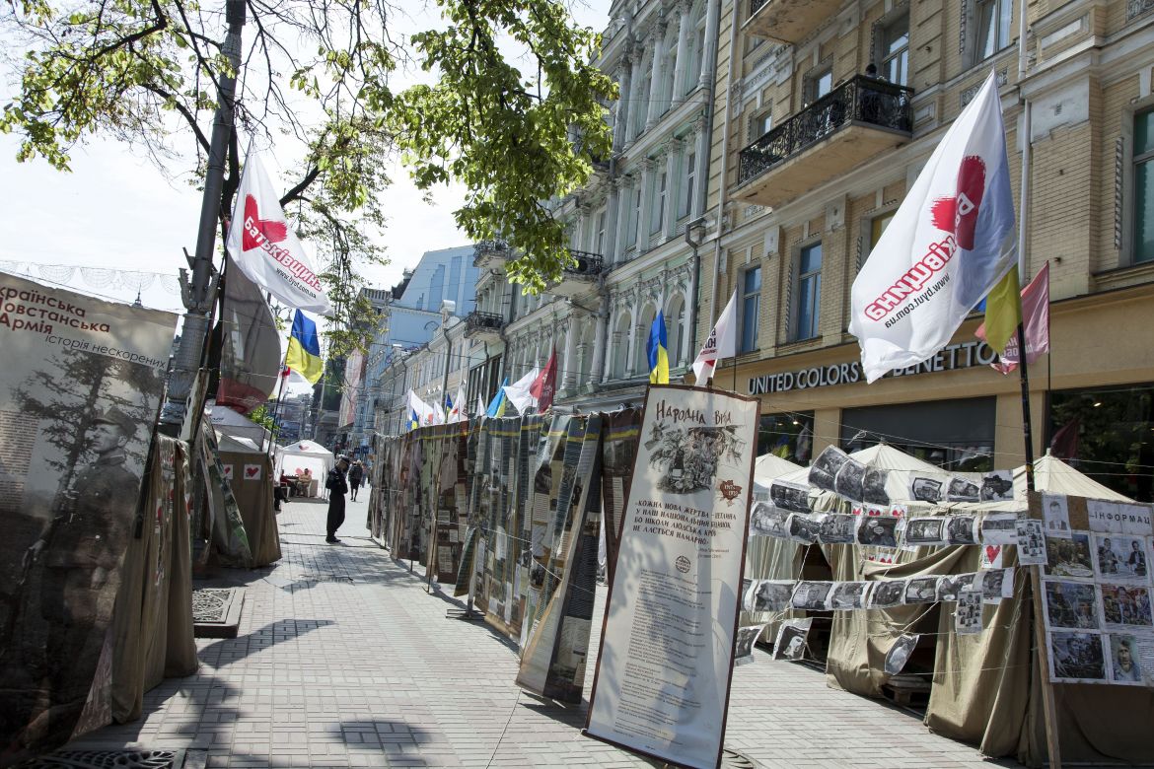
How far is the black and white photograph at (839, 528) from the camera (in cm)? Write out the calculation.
Edge pixels: (818, 530), (856, 530)
Actual size ~ 34.7 cm
Size in the image = 856 - 818 = 38 px
Focal length ~ 860 px
Depth = focal length * actual size / size in the image = 860 * 34.7 / 38 = 785.3 cm
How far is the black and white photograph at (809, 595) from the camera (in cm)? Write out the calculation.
Edge pixels: (792, 608), (832, 582)
Actual size ~ 40.1 cm
Size in the image = sqrt((832 - 792)**2 + (608 - 582)**2) = 48 px
Depth = focal length * actual size / size in the image = 860 * 40.1 / 48 = 718.5 cm
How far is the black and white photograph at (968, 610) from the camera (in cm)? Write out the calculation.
Edge pixels: (969, 591), (968, 634)
Actual size ~ 34.5 cm
Size in the image = sqrt((969 - 968)**2 + (634 - 591)**2) = 43 px
Depth = focal length * actual size / size in the image = 860 * 34.5 / 43 = 690.0 cm
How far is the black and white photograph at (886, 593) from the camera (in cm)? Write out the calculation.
Edge pixels: (869, 593), (904, 593)
Actual size ~ 30.7 cm
Size in the image = 904 - 869 = 35 px
Depth = focal length * actual size / size in the image = 860 * 30.7 / 35 = 754.3 cm
